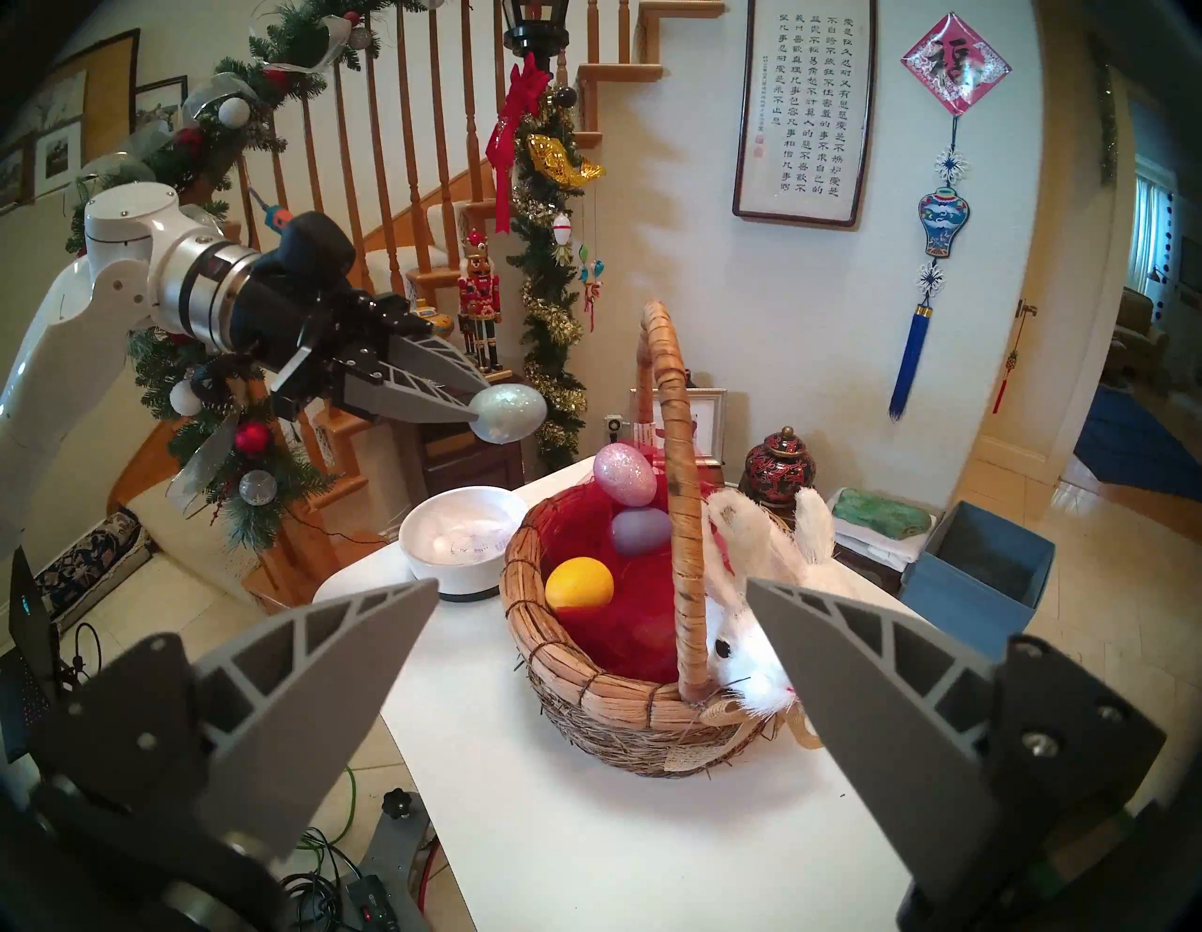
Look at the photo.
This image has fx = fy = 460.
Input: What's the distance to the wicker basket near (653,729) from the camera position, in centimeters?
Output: 22.8 cm
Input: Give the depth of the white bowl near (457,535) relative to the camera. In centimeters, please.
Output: 51.8 cm
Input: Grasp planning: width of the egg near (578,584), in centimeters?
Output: 4.4 cm
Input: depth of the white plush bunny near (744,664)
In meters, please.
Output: 0.206 m
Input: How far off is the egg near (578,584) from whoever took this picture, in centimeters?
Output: 28.5 cm
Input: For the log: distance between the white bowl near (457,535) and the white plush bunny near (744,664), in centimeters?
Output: 38.6 cm
